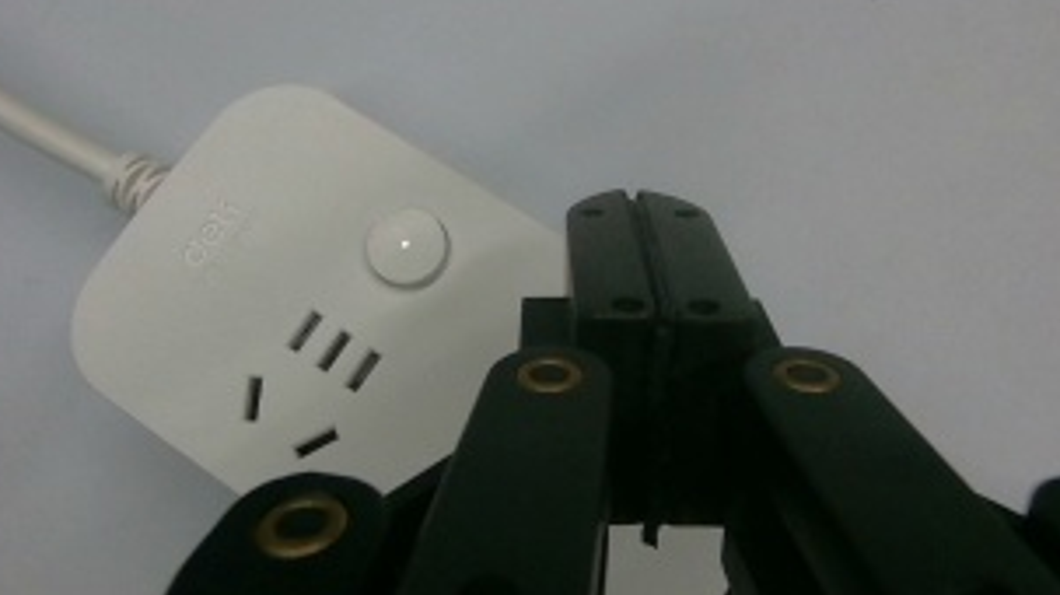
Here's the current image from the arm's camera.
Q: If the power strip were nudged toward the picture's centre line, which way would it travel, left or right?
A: right
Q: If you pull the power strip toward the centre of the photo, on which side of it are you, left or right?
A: right
